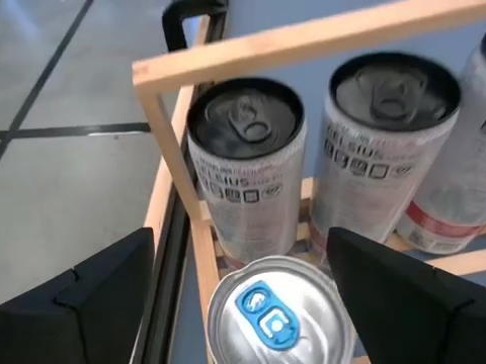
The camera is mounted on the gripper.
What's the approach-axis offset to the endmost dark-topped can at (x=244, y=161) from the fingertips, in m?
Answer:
About 0.041m
